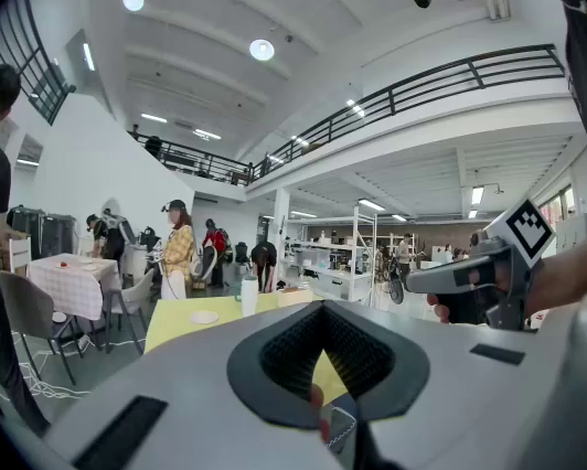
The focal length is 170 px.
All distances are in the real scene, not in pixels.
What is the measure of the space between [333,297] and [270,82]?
21.657 feet

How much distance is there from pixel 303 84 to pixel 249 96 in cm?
230.8

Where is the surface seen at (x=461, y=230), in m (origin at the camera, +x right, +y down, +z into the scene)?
(6.244, -0.035, 4.389)

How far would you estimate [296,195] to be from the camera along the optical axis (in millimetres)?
4933

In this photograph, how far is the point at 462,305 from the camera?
4.98 inches

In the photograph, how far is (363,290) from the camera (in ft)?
8.03

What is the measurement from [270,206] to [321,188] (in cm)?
319.5

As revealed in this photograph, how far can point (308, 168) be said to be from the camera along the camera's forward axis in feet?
9.95

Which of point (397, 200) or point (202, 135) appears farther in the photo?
point (202, 135)

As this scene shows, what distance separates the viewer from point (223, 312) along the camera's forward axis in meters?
0.97

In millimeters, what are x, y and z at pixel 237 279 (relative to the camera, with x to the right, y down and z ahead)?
(-1507, 1207, 4439)

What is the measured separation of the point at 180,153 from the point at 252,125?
353.2 cm

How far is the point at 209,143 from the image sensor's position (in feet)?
25.00

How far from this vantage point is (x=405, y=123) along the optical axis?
56.08 inches

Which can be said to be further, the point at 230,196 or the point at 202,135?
the point at 202,135

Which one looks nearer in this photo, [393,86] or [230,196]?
[393,86]

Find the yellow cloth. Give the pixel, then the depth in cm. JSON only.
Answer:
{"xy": [185, 320], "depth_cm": 79.2}

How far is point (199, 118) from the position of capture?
6.29m
